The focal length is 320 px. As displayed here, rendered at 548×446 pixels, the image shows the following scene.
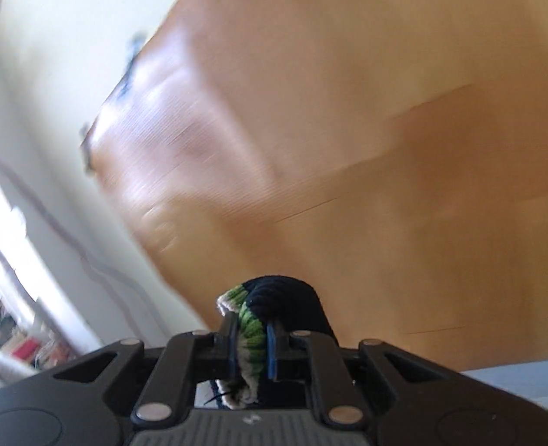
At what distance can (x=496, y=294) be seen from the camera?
236 millimetres

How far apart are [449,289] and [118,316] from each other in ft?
2.256

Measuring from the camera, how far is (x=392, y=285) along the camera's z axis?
0.897ft

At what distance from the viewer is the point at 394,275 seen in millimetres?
267

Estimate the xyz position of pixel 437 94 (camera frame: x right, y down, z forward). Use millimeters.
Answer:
(103, -83, 173)

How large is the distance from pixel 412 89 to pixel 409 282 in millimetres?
162

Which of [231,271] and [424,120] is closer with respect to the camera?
[424,120]

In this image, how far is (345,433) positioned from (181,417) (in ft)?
0.107

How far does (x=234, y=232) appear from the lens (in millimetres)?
333

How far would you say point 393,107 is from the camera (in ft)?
0.630

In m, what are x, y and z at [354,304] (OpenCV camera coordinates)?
(0.082, 0.081, 0.312)

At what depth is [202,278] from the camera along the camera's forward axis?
16.53 inches

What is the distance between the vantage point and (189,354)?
75 mm

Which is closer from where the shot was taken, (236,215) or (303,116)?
(303,116)

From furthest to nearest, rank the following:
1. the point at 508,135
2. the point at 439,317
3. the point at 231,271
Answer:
the point at 231,271
the point at 439,317
the point at 508,135

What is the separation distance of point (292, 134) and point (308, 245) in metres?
0.106

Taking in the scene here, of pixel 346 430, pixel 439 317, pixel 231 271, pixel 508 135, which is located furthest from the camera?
pixel 231 271

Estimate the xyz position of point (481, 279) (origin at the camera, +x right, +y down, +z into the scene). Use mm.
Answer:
(180, 44, 233)

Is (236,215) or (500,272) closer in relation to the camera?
(500,272)

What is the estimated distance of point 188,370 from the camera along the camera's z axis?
6.8 centimetres

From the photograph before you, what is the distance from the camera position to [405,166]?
0.210 metres

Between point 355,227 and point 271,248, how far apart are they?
0.097 meters

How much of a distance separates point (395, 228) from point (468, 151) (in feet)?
0.278
